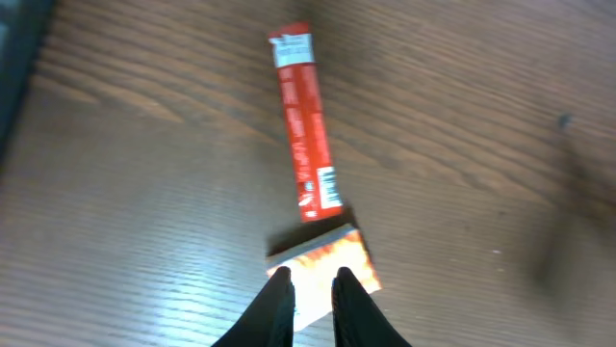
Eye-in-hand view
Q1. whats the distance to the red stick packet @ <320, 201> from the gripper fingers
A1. 15.4 cm from the fingertips.

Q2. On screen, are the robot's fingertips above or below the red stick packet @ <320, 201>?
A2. The robot's fingertips appear below the red stick packet @ <320, 201> in the picture.

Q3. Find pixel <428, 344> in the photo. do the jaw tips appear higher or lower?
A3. In the photo, the jaw tips appear higher than pixel <428, 344>.

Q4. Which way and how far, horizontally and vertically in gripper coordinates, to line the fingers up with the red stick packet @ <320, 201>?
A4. The gripper should go 0.8 cm right and 5.7 cm down.

